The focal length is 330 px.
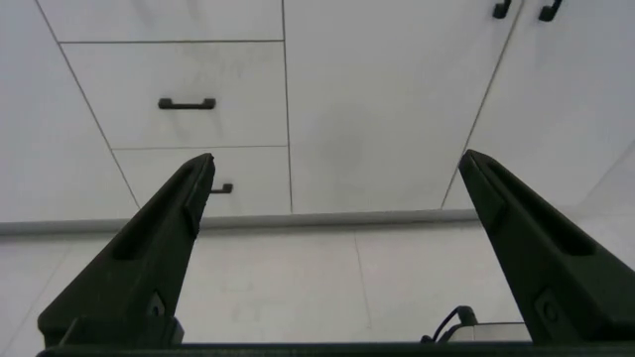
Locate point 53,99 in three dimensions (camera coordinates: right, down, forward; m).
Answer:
(-0.476, -0.156, 0.589)

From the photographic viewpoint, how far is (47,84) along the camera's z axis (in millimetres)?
572

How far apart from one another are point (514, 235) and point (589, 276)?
0.080ft

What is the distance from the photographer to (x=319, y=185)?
745 mm

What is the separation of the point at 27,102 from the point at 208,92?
328 mm

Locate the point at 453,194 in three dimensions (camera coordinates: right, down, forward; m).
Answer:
(0.333, 0.023, 0.790)

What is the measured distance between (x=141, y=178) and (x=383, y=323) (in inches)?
24.07

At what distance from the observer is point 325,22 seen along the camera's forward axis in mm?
525

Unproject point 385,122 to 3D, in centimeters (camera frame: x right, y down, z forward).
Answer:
(13.7, -12.5, 64.6)

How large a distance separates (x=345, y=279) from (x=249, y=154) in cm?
36.6

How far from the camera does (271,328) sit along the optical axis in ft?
2.263

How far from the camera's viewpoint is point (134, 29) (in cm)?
52.0

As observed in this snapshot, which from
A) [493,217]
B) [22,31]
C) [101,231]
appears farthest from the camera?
[101,231]

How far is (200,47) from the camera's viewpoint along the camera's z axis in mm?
542

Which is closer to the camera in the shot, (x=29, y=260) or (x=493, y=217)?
(x=493, y=217)

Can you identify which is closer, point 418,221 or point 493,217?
point 493,217

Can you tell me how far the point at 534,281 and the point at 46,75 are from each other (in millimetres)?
738

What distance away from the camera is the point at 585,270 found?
0.246 ft

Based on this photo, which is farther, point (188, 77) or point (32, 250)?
point (32, 250)

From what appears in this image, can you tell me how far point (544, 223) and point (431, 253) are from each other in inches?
31.03

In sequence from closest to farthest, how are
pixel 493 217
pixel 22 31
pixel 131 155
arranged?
pixel 493 217
pixel 22 31
pixel 131 155

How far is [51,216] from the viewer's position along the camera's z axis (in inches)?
30.26

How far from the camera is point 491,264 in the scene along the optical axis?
814 mm
